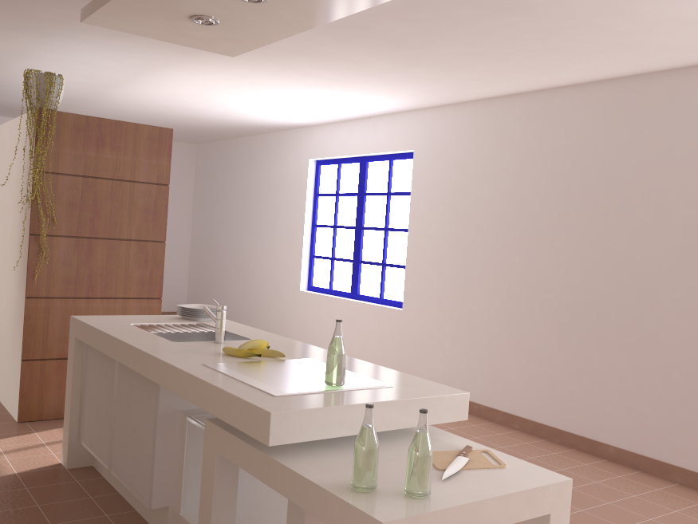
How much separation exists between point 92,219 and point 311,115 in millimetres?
2874

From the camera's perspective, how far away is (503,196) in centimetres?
543

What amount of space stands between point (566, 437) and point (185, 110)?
15.6 feet

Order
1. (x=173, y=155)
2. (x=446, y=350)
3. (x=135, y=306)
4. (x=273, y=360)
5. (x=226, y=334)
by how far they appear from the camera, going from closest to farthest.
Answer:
(x=273, y=360), (x=226, y=334), (x=135, y=306), (x=446, y=350), (x=173, y=155)

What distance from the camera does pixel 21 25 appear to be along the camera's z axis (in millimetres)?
4359

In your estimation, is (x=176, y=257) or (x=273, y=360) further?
(x=176, y=257)

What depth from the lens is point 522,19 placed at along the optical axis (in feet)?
11.8

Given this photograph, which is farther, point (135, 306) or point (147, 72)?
point (147, 72)

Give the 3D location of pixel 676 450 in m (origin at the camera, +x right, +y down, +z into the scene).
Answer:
(1.96, 1.13, 4.27)

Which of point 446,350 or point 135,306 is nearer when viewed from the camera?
point 135,306

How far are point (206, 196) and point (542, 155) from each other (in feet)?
18.7

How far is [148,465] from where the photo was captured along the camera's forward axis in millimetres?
2928

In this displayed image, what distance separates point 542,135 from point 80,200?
3258 millimetres

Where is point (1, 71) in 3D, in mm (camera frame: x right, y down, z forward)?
(-2884, -1585, 5831)

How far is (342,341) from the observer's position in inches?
97.0

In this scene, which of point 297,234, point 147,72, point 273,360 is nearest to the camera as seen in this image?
point 273,360

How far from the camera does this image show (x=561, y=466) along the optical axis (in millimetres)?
4421

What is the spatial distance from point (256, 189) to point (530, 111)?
4.17m

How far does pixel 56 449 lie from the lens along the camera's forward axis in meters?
4.04

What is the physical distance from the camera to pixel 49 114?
4428 millimetres

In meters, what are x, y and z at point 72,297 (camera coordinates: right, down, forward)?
(-1.82, 0.24, 4.66)

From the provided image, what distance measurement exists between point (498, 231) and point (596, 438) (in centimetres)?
165

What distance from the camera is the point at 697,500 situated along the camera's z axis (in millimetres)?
3971
